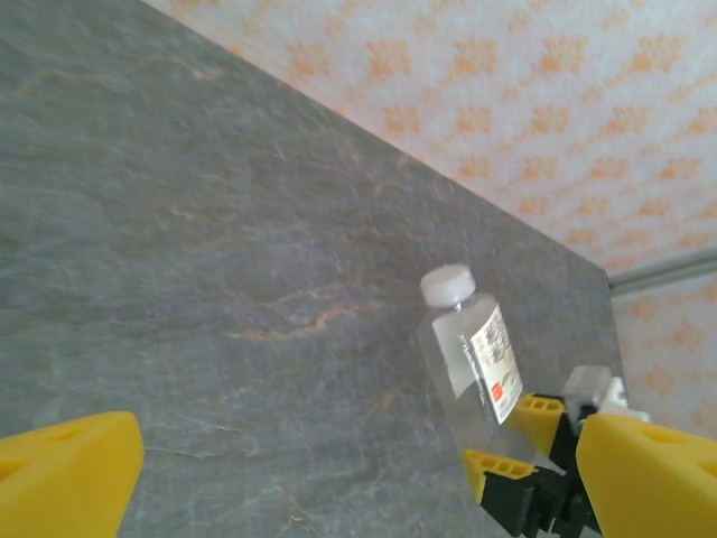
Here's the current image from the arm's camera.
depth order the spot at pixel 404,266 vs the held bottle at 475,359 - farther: spot at pixel 404,266
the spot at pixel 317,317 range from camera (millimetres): 456
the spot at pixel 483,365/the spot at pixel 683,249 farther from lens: spot at pixel 683,249
